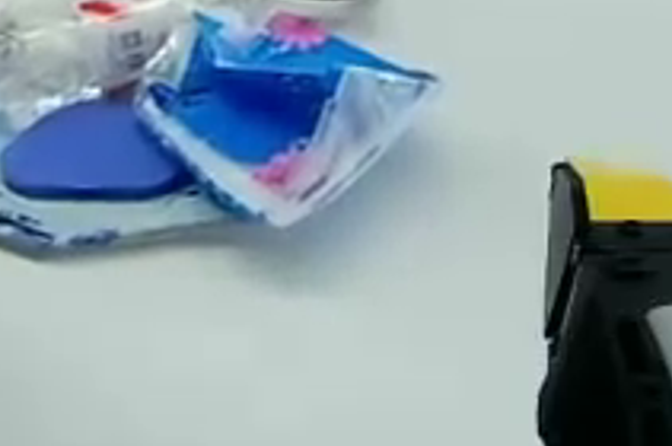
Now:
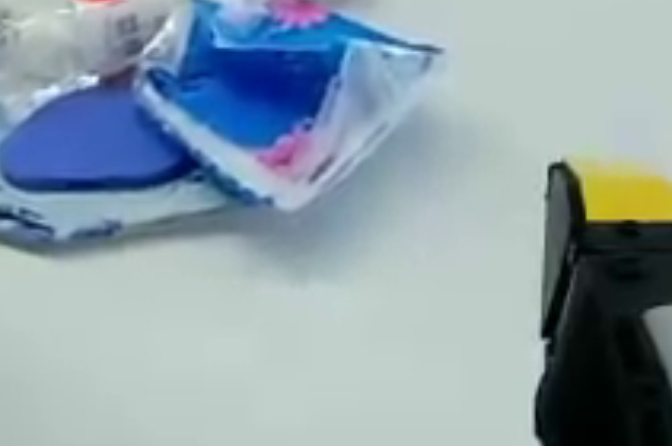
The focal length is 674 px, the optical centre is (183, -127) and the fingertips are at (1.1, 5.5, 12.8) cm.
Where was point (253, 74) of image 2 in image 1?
[252, 93]
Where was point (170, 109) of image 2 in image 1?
[169, 124]
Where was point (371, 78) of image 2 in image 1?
[364, 102]
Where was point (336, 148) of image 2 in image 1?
[329, 168]
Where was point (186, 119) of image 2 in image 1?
[185, 134]
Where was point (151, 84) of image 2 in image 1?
[152, 99]
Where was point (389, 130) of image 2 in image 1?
[380, 153]
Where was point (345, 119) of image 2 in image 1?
[338, 140]
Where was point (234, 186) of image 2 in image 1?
[228, 201]
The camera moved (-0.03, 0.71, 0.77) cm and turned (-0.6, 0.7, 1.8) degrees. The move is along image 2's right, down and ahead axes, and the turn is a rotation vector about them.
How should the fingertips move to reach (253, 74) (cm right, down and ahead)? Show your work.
Same point in image 1: (252, 93)
Lens distortion: small
With the camera's turn undone = (252, 93) rotated by (0.6, -0.7, -1.8) degrees = (250, 83)
Disparity in y = 83 − 74 = 9 px, too small to triangulate
Estimated depth ≈ 30.4 cm
Right of the camera ≈ 3.3 cm
Down from the camera ≈ 9.4 cm
Offset = (right, down, depth) − fingertips = (3.3, 9.4, 30.4) − (1.1, 5.5, 12.8) = (2.2, 3.9, 17.6) cm
Would the fingertips close on that exact spot? no
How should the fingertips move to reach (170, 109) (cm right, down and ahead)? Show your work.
Same point in image 1: (169, 124)
Lens distortion: small
With the camera's turn undone = (169, 124) rotated by (0.6, -0.7, -1.8) degrees = (169, 117)
Disparity in y = 117 − 109 = 8 px, too small to triangulate
Estimated depth ≈ 31.8 cm
Right of the camera ≈ -0.7 cm
Down from the camera ≈ 11.7 cm
Offset = (right, down, depth) − fingertips = (-0.7, 11.7, 31.8) − (1.1, 5.5, 12.8) = (-1.8, 6.2, 19.0) cm
Would the fingertips close on that exact spot? no
